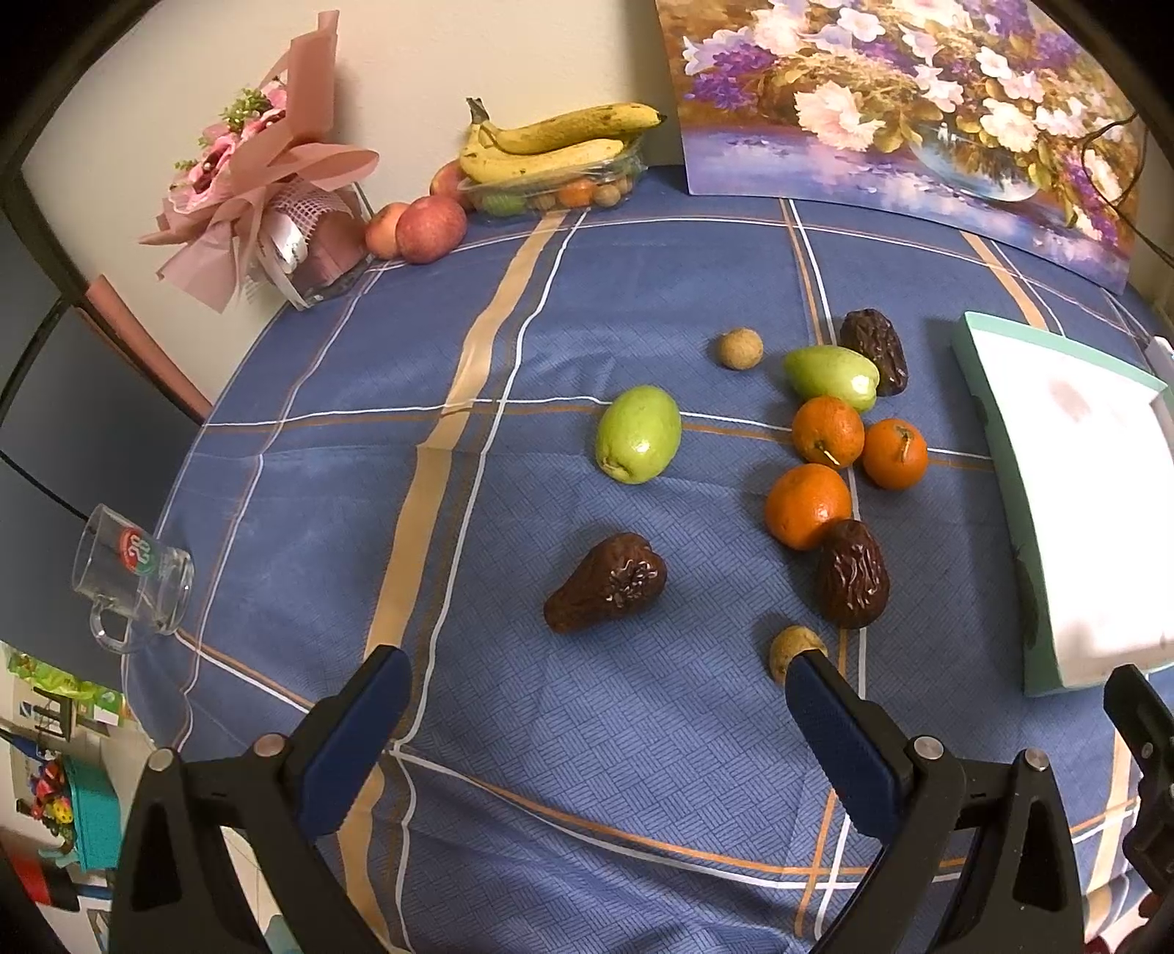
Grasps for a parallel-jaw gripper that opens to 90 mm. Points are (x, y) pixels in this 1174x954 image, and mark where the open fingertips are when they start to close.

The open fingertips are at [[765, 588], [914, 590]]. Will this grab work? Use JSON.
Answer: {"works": true}

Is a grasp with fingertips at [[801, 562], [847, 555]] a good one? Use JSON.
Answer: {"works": false, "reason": "too_narrow"}

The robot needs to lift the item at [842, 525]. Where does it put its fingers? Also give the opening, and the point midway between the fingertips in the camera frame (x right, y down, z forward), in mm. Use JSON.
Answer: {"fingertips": [[749, 568], [879, 528]], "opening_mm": 66, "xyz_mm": [97, 14, 178]}

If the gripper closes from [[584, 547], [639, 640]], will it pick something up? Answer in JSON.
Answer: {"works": true}

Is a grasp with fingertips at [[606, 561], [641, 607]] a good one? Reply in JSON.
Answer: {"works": false, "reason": "too_narrow"}

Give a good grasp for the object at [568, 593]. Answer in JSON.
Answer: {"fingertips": [[570, 555], [646, 644]]}

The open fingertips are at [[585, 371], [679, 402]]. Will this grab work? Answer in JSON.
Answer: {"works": false, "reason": "slips"}

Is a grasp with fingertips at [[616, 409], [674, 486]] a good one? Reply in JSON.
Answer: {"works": true}

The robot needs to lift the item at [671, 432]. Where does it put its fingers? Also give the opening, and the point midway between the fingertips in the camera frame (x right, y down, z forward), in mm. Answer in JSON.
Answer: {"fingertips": [[594, 428], [696, 465]], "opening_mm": 58, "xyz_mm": [25, -35, 221]}

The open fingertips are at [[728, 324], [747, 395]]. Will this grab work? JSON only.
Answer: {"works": true}

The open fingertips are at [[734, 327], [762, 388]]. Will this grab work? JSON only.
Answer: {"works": true}

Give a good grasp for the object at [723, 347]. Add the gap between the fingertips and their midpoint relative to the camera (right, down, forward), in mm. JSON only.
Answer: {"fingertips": [[700, 370], [779, 343]], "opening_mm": 54, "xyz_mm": [85, -92, 238]}

